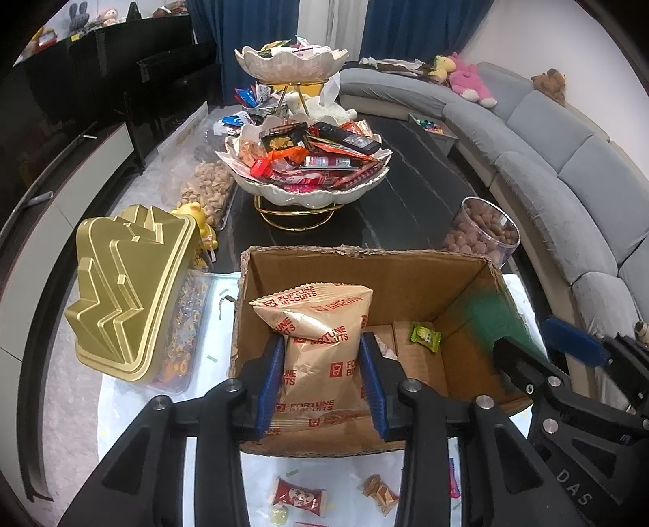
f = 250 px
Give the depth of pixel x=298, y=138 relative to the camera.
15.6 in

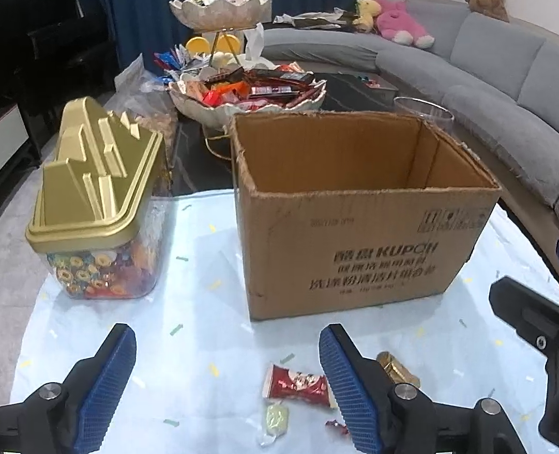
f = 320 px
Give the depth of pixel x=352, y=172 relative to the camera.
14.9 in

